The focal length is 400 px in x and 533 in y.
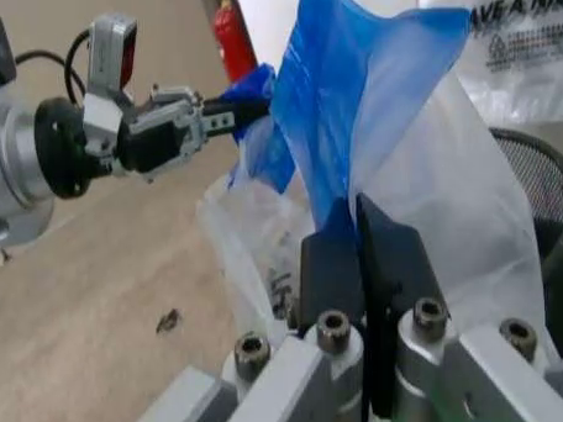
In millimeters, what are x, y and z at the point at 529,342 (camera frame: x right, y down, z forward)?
(51, 20, 78)

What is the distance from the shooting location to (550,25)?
1.361 ft

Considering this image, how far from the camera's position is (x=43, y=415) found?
35.46 inches

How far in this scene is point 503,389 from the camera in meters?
0.06

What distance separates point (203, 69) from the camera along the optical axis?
231.5 cm

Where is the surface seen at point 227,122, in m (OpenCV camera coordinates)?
(-0.047, -0.059, 0.363)

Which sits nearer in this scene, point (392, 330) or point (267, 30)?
point (392, 330)

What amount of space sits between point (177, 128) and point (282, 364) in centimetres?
29.6

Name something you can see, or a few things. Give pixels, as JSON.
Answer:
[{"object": "black mesh trash bin", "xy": [543, 200]}]

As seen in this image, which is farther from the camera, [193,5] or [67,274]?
[193,5]

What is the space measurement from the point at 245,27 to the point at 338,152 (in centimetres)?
105.8

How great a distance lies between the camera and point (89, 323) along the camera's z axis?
1131 mm

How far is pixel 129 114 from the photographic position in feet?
1.13

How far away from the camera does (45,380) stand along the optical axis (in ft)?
3.30

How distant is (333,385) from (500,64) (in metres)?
0.49

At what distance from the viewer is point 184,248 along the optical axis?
3.971ft

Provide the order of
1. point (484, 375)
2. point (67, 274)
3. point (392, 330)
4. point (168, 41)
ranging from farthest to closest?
point (168, 41) > point (67, 274) > point (392, 330) > point (484, 375)

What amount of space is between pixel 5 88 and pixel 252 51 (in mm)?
832
